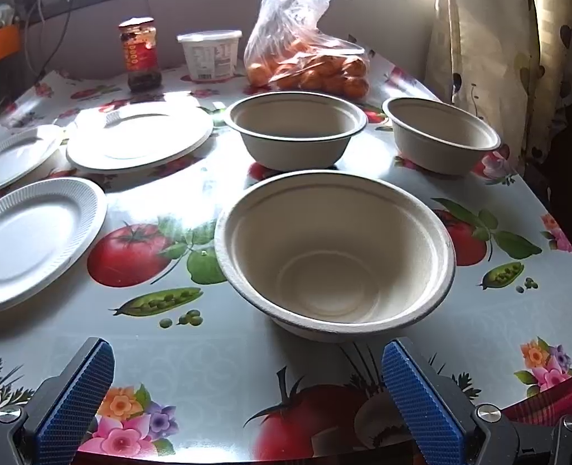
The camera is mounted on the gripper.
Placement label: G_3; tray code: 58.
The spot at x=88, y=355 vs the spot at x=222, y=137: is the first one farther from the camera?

no

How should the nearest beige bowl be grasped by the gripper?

Gently, by its rim

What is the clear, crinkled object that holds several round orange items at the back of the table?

A transparent plastic bag

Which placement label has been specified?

The specified placement label is G_3.

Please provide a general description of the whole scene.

A table covered with a shiny cloth printed with vegetables and flowers holds white plates on the left and three beige bowls toward the centre and right. A jar, a white tub and a clear bag of round orange items stand at the back, near a patterned curtain. Two blue-padded gripper fingers are visible at the bottom of the view.

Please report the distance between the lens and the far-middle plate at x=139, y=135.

about 38.3 centimeters

